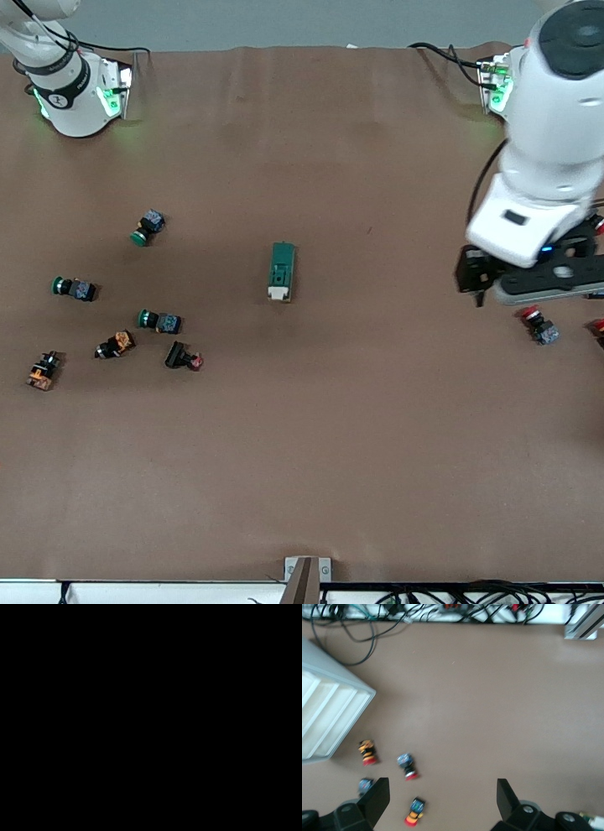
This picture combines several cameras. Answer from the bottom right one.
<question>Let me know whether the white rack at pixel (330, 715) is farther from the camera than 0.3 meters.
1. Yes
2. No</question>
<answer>1. Yes</answer>
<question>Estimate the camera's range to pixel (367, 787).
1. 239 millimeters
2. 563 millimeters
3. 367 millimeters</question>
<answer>2. 563 millimeters</answer>
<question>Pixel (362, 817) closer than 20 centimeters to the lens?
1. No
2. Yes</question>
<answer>2. Yes</answer>
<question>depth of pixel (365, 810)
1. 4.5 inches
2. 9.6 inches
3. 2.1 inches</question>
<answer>1. 4.5 inches</answer>
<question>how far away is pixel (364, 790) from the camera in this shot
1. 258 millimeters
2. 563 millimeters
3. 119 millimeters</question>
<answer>2. 563 millimeters</answer>
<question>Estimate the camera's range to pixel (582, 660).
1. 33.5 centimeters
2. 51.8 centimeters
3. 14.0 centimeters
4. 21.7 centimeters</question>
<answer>2. 51.8 centimeters</answer>
